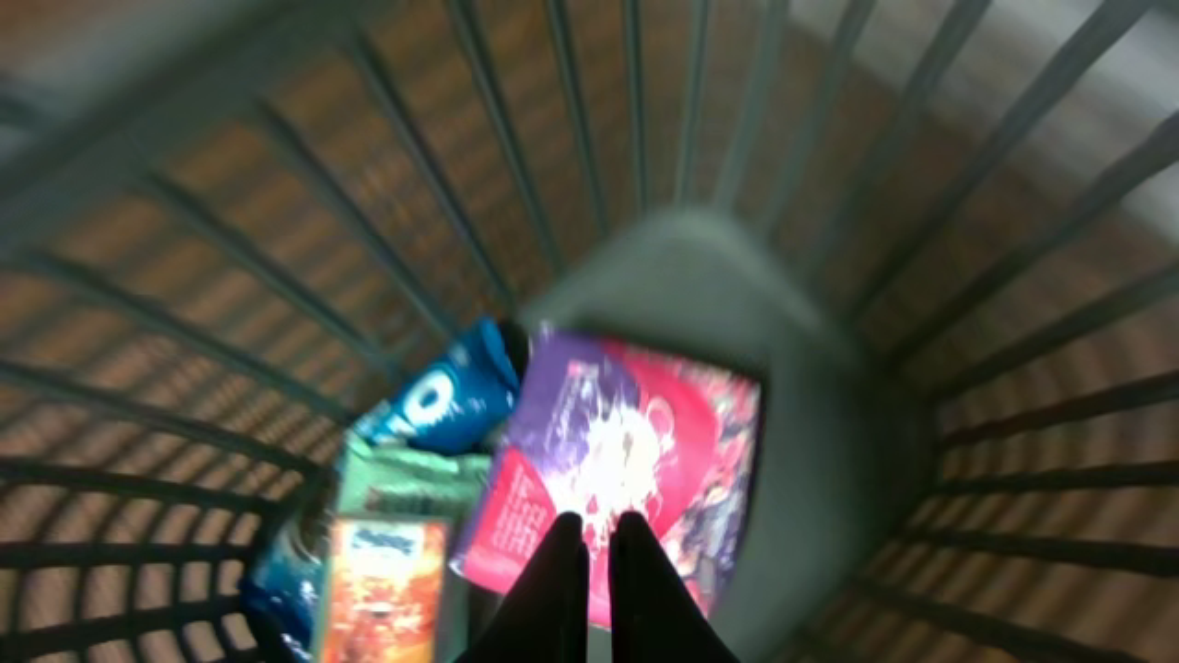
Width-wise, the blue packet seen at x=444, y=413 comes in at 4.9 cm.
The longest side of the blue packet seen at x=444, y=413 is approximately 9.3 cm.
Along the camera's viewing axis, the blue packet seen at x=444, y=413 is 32.5 cm out.
